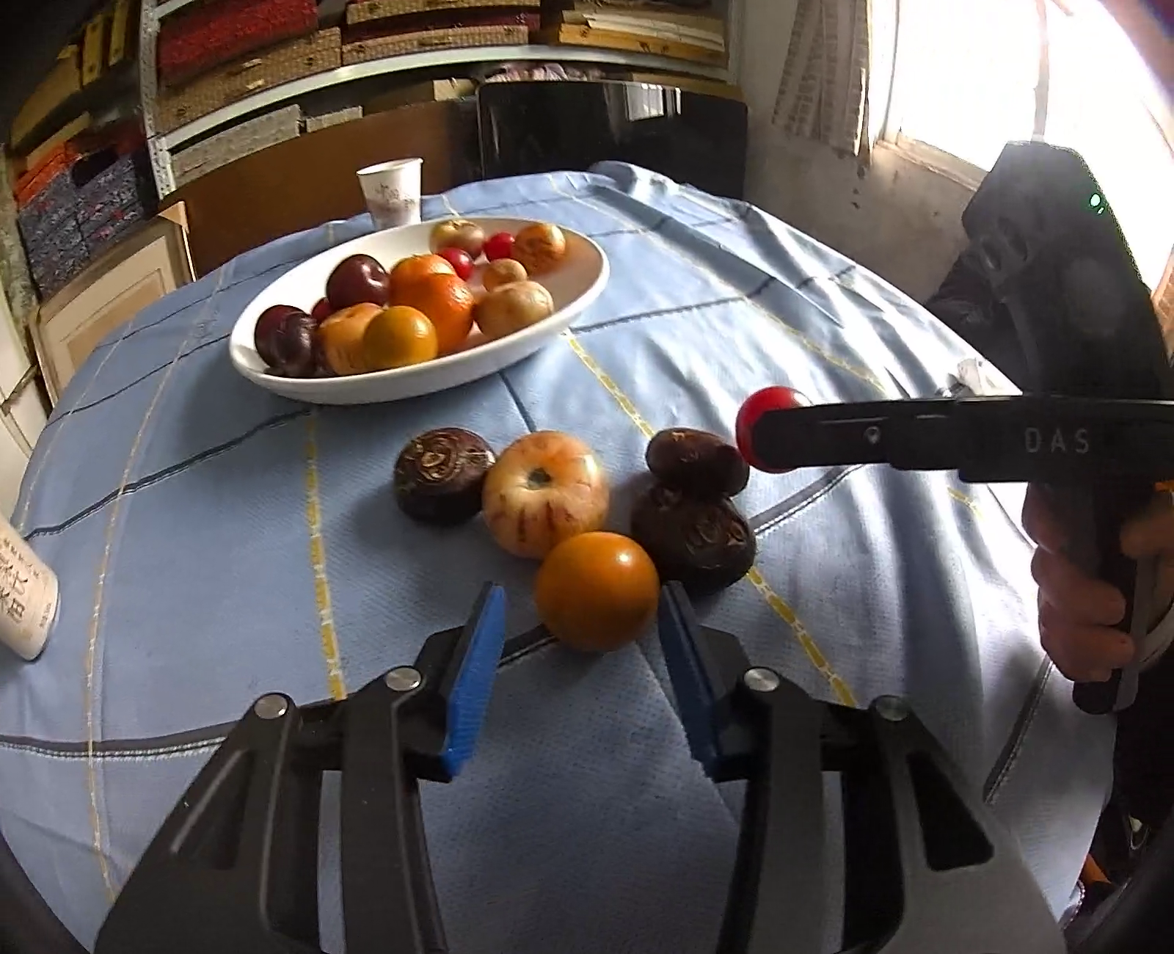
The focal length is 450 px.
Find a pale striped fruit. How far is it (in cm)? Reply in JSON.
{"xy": [546, 492], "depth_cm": 15.0}
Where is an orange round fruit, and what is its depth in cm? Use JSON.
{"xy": [596, 590], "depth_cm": 12.0}
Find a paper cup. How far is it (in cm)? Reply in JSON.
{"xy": [392, 191], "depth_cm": 37.4}
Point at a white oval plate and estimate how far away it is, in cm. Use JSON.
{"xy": [411, 387], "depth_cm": 19.2}
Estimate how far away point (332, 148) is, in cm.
81.4
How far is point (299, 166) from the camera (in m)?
0.80
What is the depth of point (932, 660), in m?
0.13
